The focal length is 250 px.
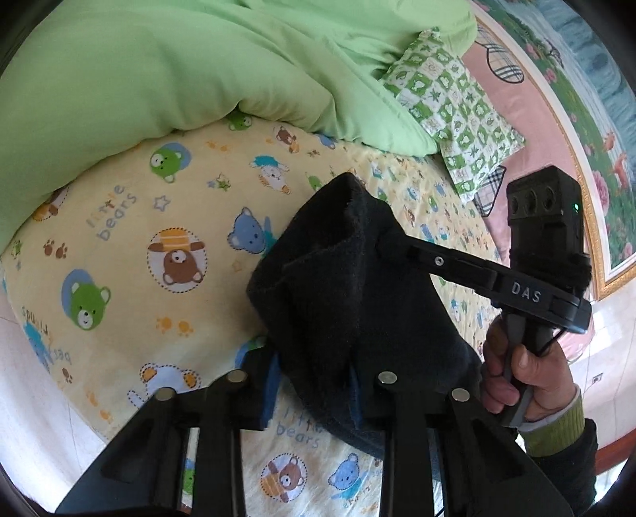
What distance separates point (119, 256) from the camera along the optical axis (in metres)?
0.085

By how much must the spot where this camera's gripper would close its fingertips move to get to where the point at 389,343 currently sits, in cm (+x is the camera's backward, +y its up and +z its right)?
(-1.6, -1.4, 4.9)

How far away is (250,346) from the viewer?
113 mm

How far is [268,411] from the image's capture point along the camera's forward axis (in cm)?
7.1

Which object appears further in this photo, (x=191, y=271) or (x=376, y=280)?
(x=376, y=280)

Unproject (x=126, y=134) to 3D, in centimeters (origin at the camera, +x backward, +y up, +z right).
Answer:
(-8.2, 6.6, -9.3)

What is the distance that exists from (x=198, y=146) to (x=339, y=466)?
0.717ft

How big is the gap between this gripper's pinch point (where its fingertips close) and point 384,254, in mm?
64

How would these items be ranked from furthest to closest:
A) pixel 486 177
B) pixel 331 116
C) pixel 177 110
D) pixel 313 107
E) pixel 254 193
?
pixel 486 177
pixel 331 116
pixel 313 107
pixel 254 193
pixel 177 110

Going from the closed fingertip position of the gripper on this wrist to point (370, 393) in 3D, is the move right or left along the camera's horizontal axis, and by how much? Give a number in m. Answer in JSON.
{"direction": "right", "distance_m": 0.020}

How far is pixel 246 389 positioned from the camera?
0.075 m

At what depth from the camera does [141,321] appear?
0.085 metres

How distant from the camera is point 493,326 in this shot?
0.495ft

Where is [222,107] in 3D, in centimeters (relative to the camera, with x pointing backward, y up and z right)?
(-11.6, 9.5, -5.4)

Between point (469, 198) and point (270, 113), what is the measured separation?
525mm

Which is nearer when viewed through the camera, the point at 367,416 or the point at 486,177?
the point at 367,416

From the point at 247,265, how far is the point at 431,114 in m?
0.436

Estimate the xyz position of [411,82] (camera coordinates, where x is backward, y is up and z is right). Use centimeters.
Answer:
(-31.6, 32.7, 17.6)

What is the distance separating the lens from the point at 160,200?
0.344 feet

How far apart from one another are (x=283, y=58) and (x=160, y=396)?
0.252 m

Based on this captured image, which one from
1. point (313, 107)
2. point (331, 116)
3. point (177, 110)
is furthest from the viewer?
point (331, 116)

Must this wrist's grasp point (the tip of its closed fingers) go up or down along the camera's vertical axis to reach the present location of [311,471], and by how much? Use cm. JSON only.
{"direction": "down", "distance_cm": 8.2}

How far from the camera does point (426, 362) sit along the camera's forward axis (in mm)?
158

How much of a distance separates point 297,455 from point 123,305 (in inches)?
4.55

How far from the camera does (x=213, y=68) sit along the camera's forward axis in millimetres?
90

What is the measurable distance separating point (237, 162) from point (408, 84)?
377mm

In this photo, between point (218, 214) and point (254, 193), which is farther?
point (254, 193)
